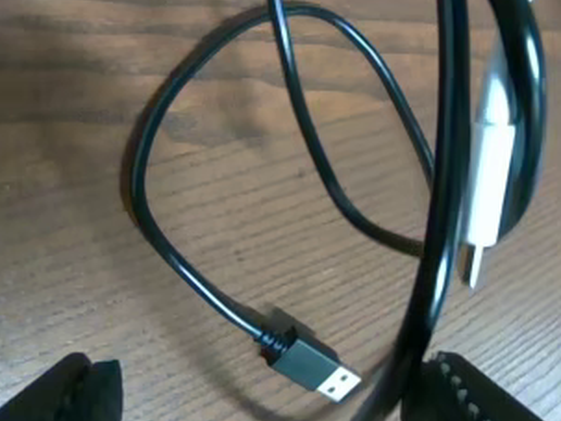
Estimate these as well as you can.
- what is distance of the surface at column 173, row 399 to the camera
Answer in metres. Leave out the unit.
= 0.180
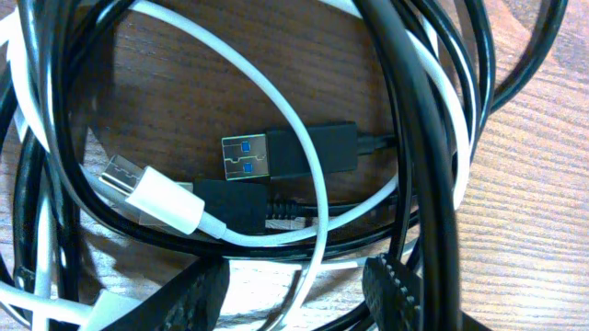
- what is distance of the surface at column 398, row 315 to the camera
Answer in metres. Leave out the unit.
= 0.073
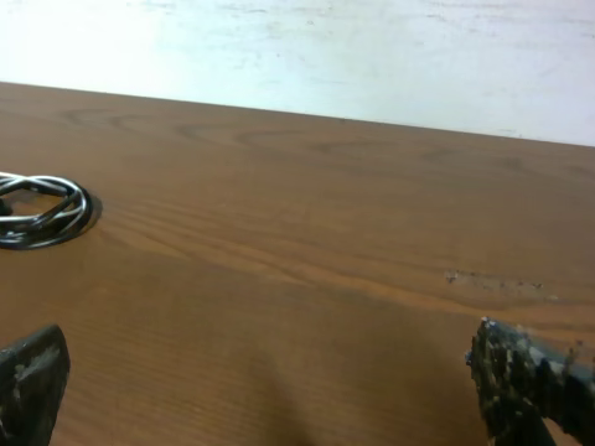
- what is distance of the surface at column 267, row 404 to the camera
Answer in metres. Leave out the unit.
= 0.238
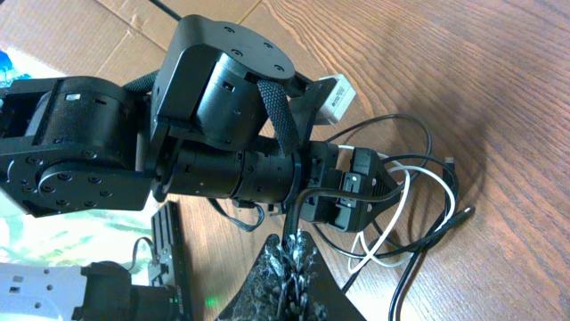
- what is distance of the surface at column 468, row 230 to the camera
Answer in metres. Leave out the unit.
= 0.267
